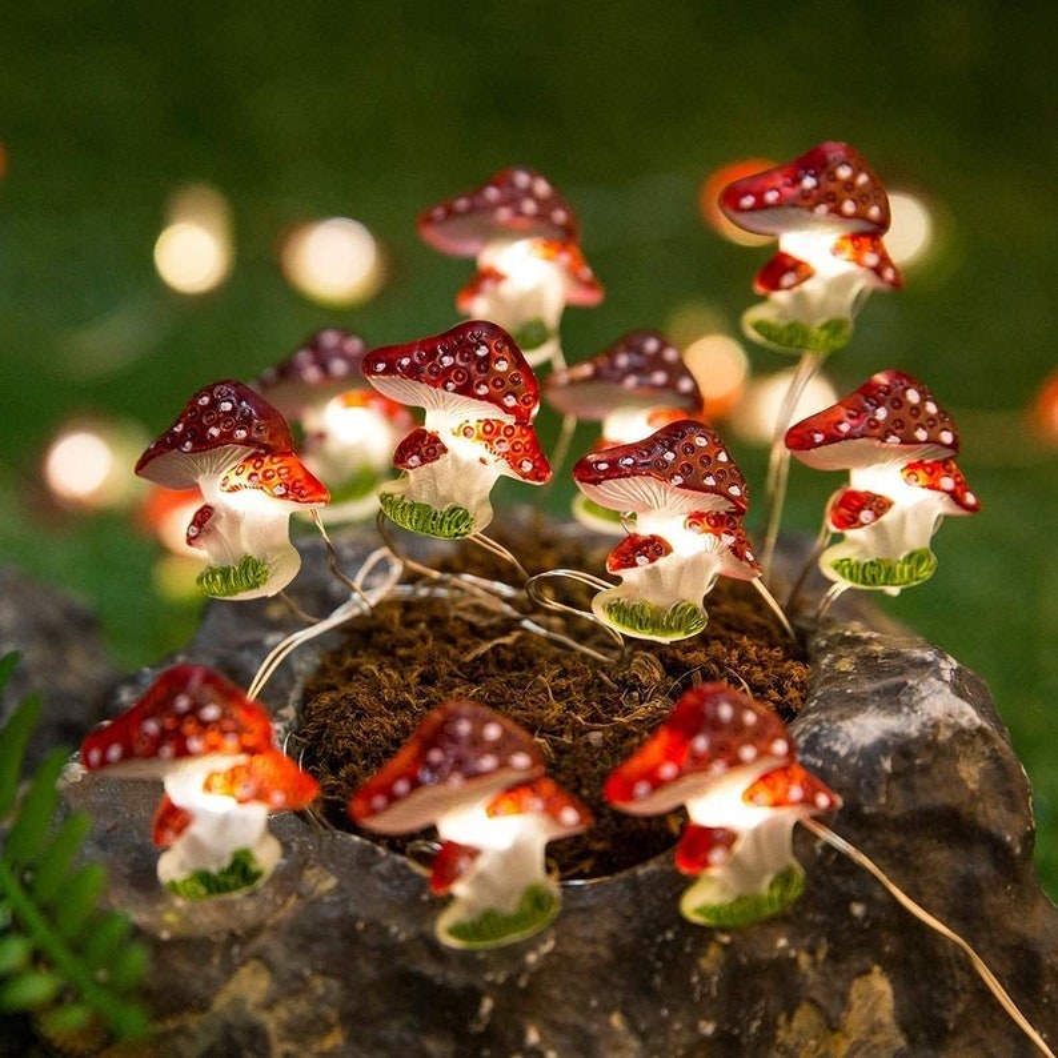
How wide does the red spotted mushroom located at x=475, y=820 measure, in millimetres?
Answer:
The red spotted mushroom located at x=475, y=820: about 31 millimetres.
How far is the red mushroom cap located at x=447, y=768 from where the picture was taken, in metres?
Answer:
Roughly 0.27 metres from the viewpoint.
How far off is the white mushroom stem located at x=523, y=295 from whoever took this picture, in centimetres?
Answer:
Estimated at 36 centimetres.
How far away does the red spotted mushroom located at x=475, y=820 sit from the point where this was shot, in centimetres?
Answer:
Around 28 centimetres.
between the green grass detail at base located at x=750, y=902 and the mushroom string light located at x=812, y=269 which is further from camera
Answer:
That would be the mushroom string light.
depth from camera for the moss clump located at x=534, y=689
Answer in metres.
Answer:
Its depth is about 0.33 metres.
